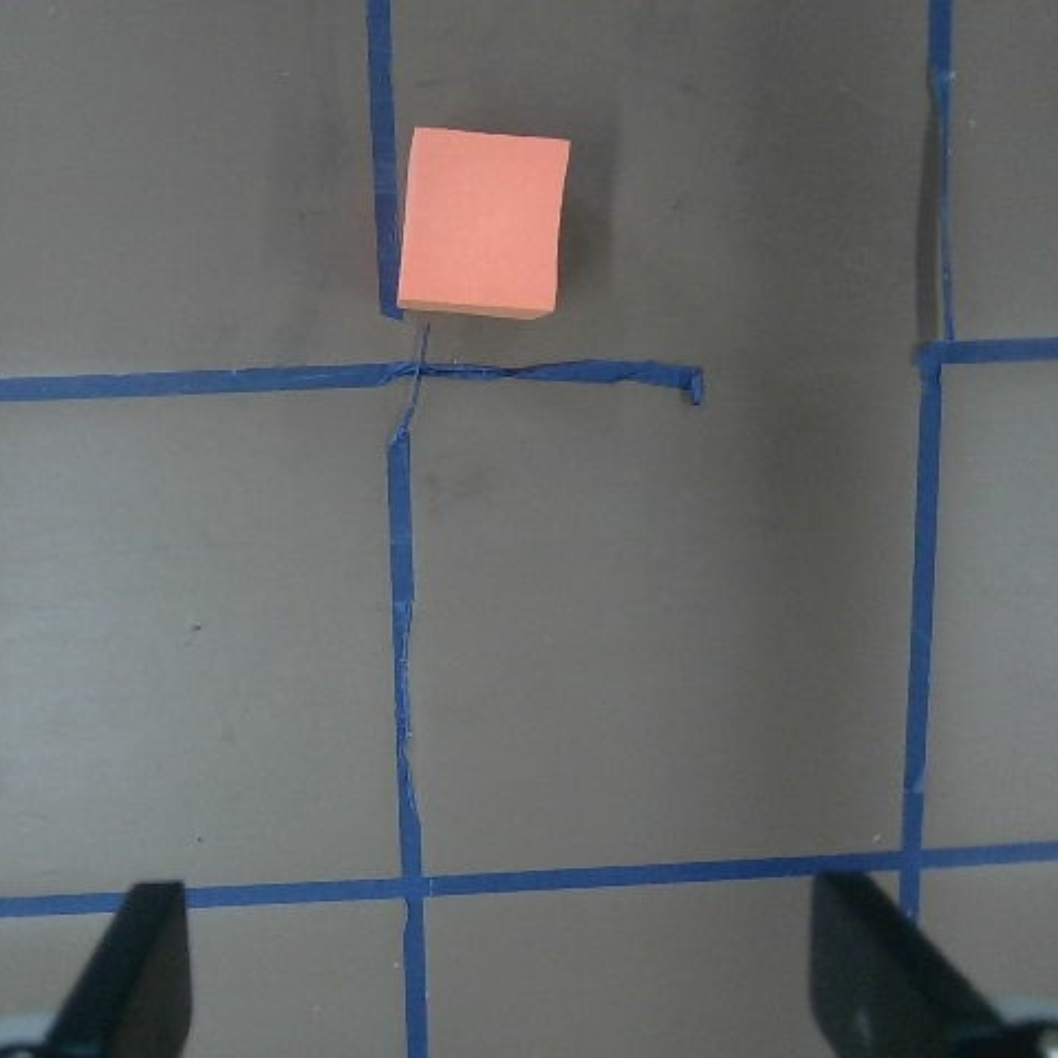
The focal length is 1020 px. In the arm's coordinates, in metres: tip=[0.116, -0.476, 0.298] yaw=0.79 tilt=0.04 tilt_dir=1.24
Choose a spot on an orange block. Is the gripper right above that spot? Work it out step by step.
Orange block: pixel (483, 192)
Spot straight below the gripper: (423, 604)
Gap right in the image: about 0.023 m
Gap up in the image: about 0.163 m
Image right, in the arm's axes = (cos(yaw), sin(yaw)) = (cos(0.79), sin(0.79)) = (0.704, 0.710)
Image up, in the arm's axes = (-sin(yaw), cos(yaw)) = (-0.710, 0.704)
Move = gap right * image right + gap up * image up = 0.023 * (0.704, 0.710) + 0.163 * (-0.710, 0.704) = (-0.100, 0.131) m
Goal = tip + move = (0.116, -0.476) + (-0.100, 0.131) = (0.016, -0.345) m
Length of the move = sqrt((-0.100)^2 + 0.131^2) = 0.165 m
Lined up (within 0.02 m)? 0.165 >= 0.02, so no
